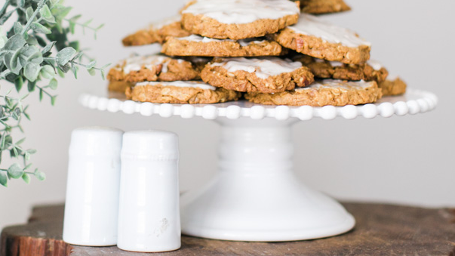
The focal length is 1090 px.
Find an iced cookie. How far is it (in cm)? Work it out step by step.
Position in the image: (322, 94)
Edge pixels: (247, 100), (381, 90)
Span in pixels = sqrt((381 - 247)^2 + (100 - 90)^2) = 134 px
Actual span: about 10.1 cm
Depth = focal length * actual span / span in pixels = 1090 * 10.1 / 134 = 82.2 cm
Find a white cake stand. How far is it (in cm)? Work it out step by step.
Position in the image: (261, 166)
Edge pixels: (86, 106), (436, 103)
Span in pixels = sqrt((436 - 86)^2 + (106 - 103)^2) = 350 px
Actual span: about 28.1 cm
Depth = focal length * actual span / span in pixels = 1090 * 28.1 / 350 = 87.5 cm
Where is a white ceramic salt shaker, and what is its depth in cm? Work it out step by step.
Position in the image: (149, 192)
Edge pixels: (149, 130), (149, 251)
Span in pixels = 251 - 130 = 121 px
Actual span: about 8.9 cm
Depth = focal length * actual span / span in pixels = 1090 * 8.9 / 121 = 80.2 cm
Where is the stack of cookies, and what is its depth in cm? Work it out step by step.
Position in the image: (255, 47)
Edge pixels: (126, 44), (368, 44)
Span in pixels = 368 - 126 = 242 px
Actual span: about 18.7 cm
Depth = focal length * actual span / span in pixels = 1090 * 18.7 / 242 = 84.2 cm
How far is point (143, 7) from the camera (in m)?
1.161
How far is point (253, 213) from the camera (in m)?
0.859
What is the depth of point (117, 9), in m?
1.146
